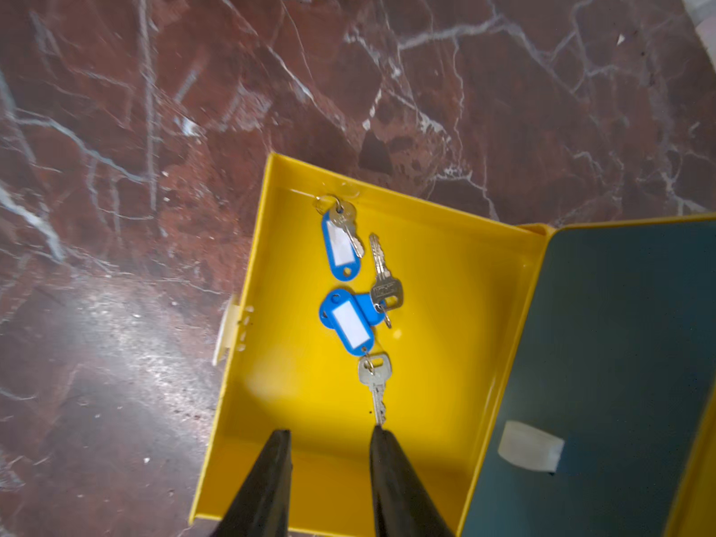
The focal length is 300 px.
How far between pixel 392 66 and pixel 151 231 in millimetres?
199

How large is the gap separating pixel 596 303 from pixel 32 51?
329mm

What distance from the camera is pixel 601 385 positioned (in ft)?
0.403

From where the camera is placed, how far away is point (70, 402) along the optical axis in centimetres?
18.7

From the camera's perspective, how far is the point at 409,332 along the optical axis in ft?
0.758

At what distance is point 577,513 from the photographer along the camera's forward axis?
0.387ft

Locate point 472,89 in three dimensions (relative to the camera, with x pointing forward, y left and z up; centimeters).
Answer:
(23.3, -8.3, 12.3)

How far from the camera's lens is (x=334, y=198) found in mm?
210

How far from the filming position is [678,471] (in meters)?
0.097

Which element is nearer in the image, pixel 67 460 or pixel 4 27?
pixel 4 27

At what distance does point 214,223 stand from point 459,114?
0.193 metres

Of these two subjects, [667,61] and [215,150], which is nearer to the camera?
[215,150]

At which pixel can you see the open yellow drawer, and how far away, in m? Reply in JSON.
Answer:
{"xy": [300, 385], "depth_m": 0.219}

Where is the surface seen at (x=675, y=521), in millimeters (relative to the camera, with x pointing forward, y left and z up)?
(94, -89, -67)

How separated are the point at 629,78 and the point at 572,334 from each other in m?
0.239

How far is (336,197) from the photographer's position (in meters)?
0.210

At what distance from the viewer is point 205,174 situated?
195mm
